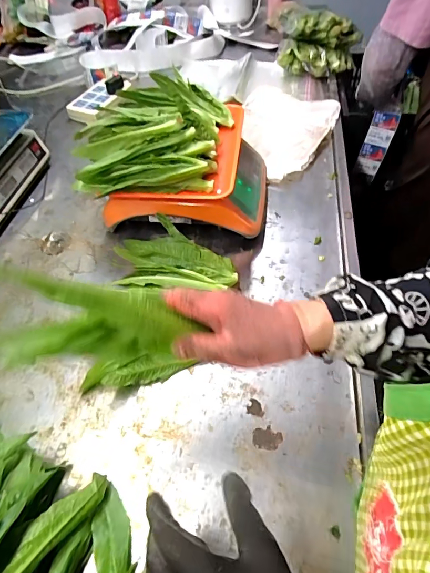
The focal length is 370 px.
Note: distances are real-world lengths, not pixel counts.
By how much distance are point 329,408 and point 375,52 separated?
706 mm

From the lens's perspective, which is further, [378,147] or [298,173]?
[378,147]

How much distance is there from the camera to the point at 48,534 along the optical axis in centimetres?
37.2

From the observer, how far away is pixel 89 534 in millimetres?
411

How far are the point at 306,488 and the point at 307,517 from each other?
0.096ft

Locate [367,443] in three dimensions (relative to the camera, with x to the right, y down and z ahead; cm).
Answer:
(18.6, 19.2, 45.7)

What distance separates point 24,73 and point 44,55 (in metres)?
0.13

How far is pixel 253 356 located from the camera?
0.33m

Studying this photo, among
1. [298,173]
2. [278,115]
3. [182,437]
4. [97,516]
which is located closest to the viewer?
[97,516]

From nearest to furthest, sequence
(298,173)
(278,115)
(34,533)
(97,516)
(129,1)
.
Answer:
(34,533) < (97,516) < (298,173) < (278,115) < (129,1)

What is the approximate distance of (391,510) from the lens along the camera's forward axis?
273 millimetres

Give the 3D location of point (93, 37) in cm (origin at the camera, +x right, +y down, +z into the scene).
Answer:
(-38.3, -78.9, 118.5)

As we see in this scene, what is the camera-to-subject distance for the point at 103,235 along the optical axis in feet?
2.32

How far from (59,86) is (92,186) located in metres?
0.67

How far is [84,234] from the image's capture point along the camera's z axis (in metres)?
0.72

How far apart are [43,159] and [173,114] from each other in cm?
34.4

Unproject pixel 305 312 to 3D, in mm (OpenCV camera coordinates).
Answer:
(84, 24, 351)

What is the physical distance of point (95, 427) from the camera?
0.49m

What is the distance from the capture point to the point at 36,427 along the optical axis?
492mm

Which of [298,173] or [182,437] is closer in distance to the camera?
[182,437]

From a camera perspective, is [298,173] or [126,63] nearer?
[298,173]

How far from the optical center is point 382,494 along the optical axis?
0.29 m

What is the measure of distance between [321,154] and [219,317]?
0.63 m
